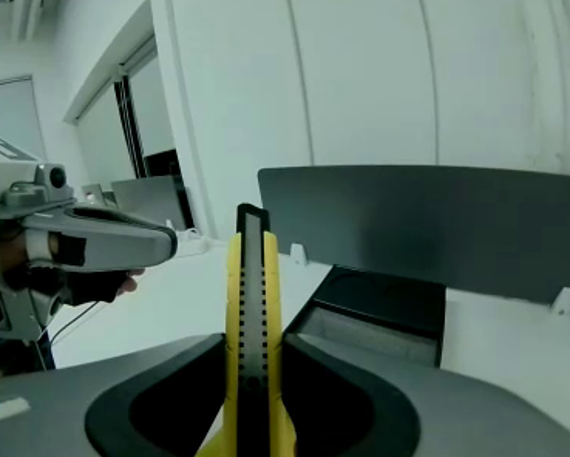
As seen in the photo, which lies farther from the camera: the spot at <132, 148> or the spot at <54, 232>?
The spot at <132, 148>
what is distance of the spot at <246, 343> to the camera
10 centimetres
Is it more than 100 centimetres from the camera to the spot at <314, 184>?
No
What distance separates the spot at <207, 233> from the camera?
93 centimetres
From this vantage point, how far off is the spot at <281, 76>?
55 centimetres
What depth would a depth sensor at the camera report for the spot at <230, 374>?
10 centimetres
